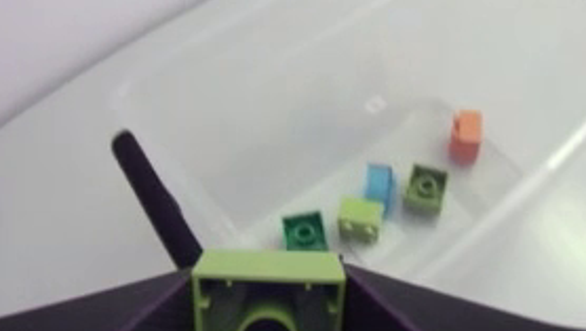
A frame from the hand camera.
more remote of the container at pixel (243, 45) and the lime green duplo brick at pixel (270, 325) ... the container
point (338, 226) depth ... 0.379 m
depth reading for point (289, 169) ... 0.375 m
